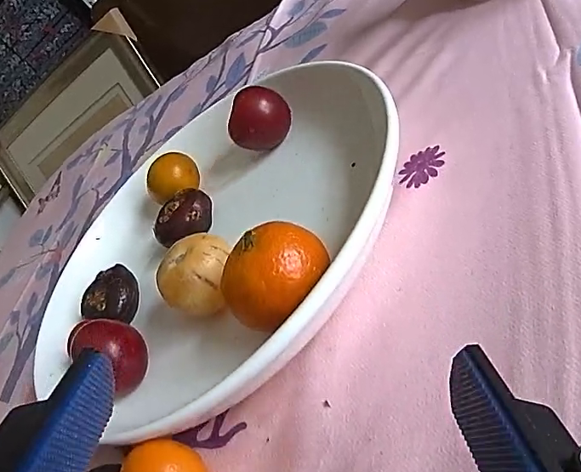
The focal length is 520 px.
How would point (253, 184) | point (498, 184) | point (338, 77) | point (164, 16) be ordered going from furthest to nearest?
point (164, 16) → point (253, 184) → point (338, 77) → point (498, 184)

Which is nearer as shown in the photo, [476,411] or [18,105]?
[476,411]

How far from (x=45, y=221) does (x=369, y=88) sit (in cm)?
50.1

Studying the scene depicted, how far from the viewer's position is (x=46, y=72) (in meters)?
1.383

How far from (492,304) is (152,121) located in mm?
465

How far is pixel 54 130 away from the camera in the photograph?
133.1 centimetres

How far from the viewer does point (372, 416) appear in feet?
0.580

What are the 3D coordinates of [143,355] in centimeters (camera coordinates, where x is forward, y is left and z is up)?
(25.0, 7.3, -6.0)

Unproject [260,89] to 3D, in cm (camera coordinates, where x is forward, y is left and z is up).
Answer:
(32.8, 1.9, 9.4)

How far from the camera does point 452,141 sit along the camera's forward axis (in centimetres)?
24.1

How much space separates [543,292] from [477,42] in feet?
0.587

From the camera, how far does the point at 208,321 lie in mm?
257

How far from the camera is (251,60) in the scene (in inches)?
18.94

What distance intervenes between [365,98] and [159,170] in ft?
0.492

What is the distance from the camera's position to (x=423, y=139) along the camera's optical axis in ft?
0.840

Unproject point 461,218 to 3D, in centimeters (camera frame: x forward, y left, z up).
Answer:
(20.9, -7.0, 0.7)

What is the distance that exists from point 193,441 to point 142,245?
176mm

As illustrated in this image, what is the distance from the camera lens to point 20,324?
445 millimetres

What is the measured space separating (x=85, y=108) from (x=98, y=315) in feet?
3.718

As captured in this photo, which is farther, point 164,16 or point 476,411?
point 164,16

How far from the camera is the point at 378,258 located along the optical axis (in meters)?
0.224

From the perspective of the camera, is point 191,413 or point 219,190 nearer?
point 191,413

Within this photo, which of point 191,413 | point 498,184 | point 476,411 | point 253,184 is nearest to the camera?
point 476,411
